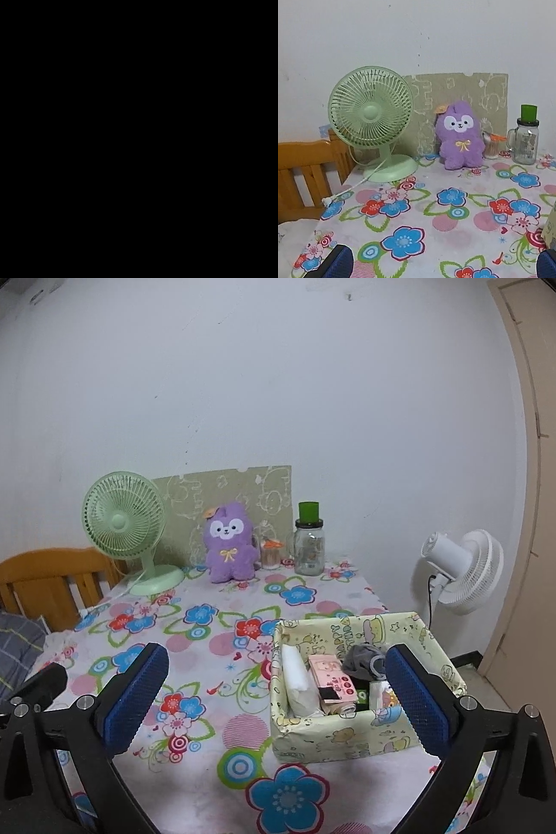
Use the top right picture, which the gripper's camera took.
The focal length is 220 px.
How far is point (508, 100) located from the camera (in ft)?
2.402

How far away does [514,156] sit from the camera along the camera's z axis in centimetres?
66.0

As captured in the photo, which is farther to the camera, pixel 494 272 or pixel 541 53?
pixel 541 53

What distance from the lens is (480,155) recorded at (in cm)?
65.7

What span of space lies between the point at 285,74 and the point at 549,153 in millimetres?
1041

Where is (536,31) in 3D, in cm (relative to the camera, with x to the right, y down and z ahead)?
(40.4, -41.0, 64.8)

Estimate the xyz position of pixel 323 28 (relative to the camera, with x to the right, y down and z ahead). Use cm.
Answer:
(-33.6, -40.6, 67.5)

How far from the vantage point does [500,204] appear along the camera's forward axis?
459mm

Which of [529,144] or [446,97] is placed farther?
[446,97]

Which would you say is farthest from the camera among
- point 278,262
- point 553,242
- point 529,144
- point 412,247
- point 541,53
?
point 541,53

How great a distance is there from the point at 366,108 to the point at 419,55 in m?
0.304

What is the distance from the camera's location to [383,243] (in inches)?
14.94

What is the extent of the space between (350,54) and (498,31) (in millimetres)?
502

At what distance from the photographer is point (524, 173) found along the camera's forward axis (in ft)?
1.928

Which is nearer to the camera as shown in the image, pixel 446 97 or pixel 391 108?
pixel 391 108

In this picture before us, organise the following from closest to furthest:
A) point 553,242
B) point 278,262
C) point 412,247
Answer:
point 553,242 → point 412,247 → point 278,262

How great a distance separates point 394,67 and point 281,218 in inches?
32.37

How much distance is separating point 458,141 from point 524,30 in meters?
0.470

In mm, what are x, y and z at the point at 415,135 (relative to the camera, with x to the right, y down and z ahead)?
(-5, -12, 785)

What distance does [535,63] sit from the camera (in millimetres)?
685

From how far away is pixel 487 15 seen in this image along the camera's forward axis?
649 millimetres

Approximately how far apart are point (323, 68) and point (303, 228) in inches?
20.97

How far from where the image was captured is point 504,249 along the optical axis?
0.329m
